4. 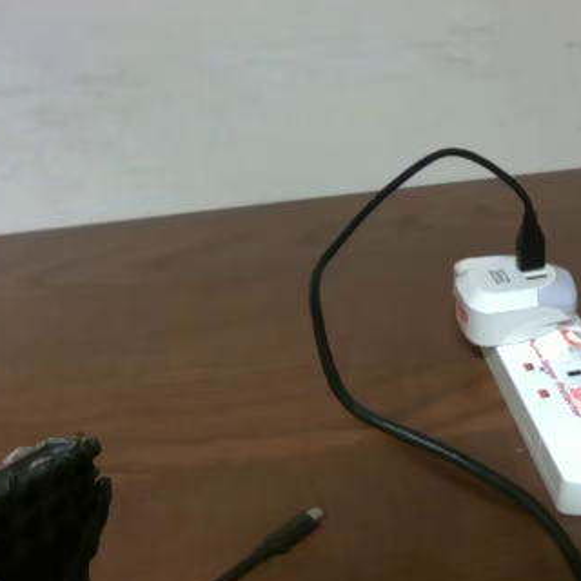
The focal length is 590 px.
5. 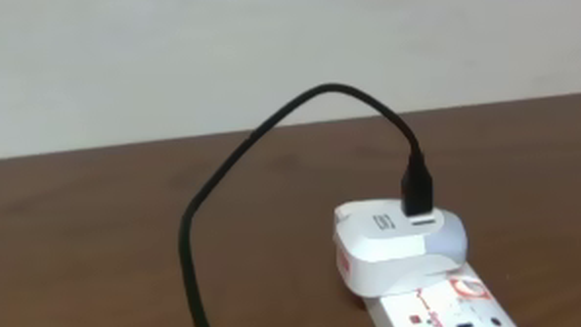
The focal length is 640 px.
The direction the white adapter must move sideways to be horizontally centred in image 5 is left.
